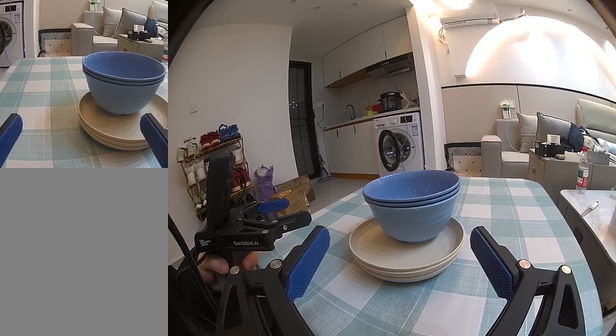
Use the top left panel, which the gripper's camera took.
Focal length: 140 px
distance camera the checked tablecloth at (36,95)
Report lengths in inches. No need to be exact. Digits only.
14

Point (89,2) and the smooth blue bowls at (123,82): which one is nearer to the camera?
smooth blue bowls at (123,82)

Length of the straight line joining the checked tablecloth at (36,95) and the smooth blue bowls at (123,82)? Report lengths in inches. No need to be exact. Digits only.
10

In terms of depth, which comes first from the camera: point (2,20) or point (109,161)?
point (109,161)

From this vantage point, how far off is point (12,25)? Report lengths in inches. No need to be exact. Digits only.
56

